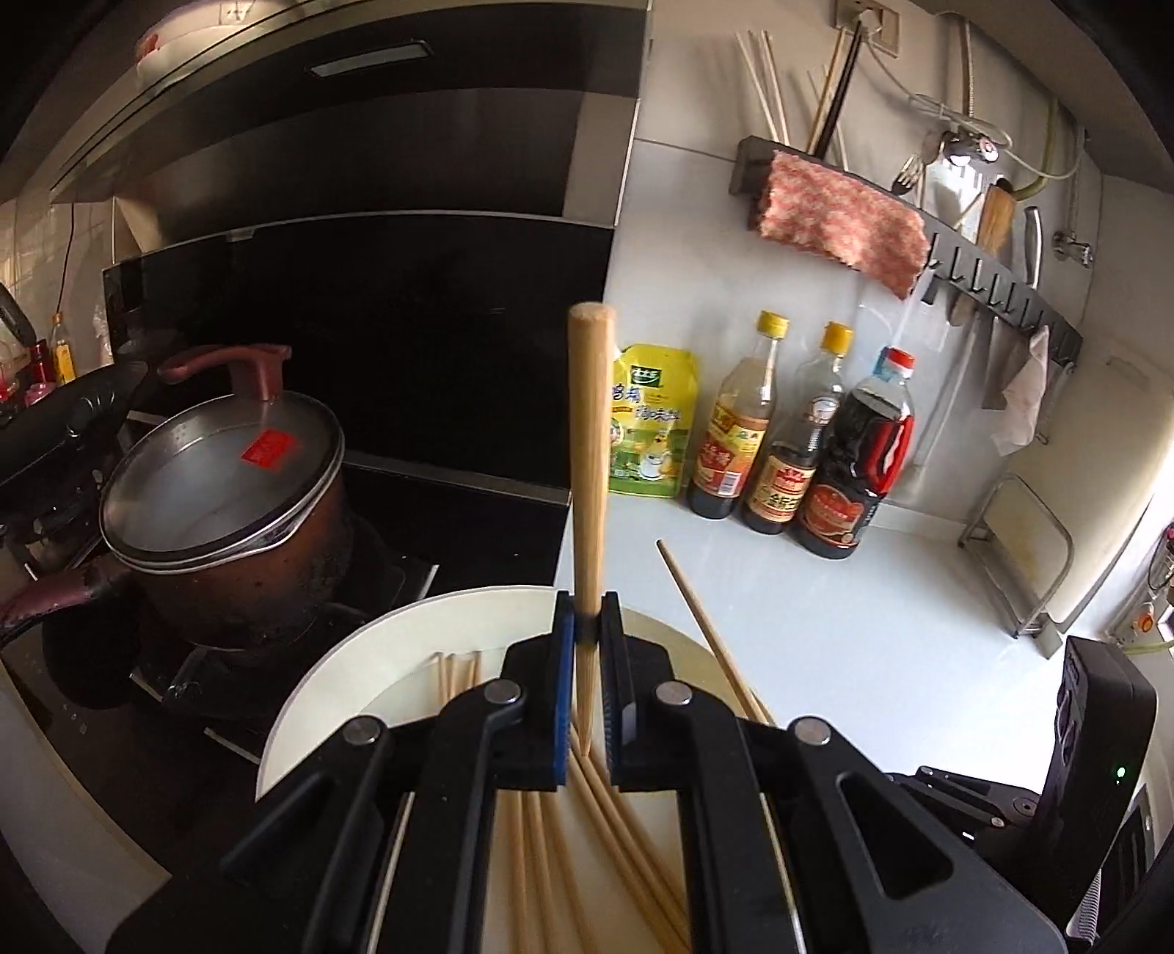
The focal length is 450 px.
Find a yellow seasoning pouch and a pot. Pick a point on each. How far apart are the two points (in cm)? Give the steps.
Yellow seasoning pouch: at (654, 382), depth ≈ 50.7 cm
Pot: at (226, 518), depth ≈ 18.2 cm
Gap in the image plane ≈ 30.4 cm
Depth gap = 50.7 - 18.2 = 32.5 cm
Straight-line distance = √(gap in the image plane² + depth gap²) = √(30.4² + 32.5²) = 44.5 cm
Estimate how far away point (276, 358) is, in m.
0.25
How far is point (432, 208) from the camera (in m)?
0.35
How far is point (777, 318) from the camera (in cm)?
39.8
